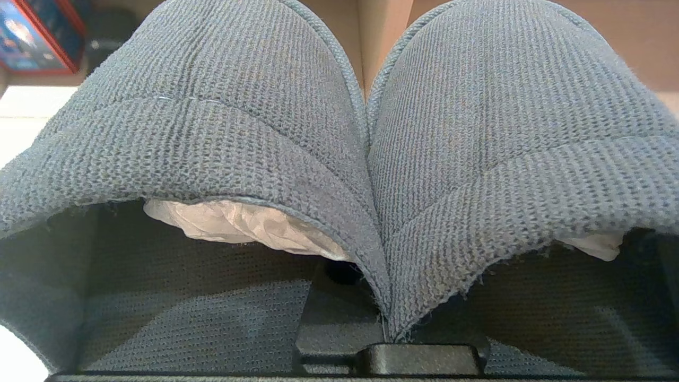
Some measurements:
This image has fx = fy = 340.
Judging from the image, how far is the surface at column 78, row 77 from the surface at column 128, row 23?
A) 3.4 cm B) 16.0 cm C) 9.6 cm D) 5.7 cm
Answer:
B) 16.0 cm
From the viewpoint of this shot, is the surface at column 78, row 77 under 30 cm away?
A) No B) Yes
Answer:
A) No
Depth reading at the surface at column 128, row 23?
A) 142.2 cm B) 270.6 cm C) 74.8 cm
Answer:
C) 74.8 cm
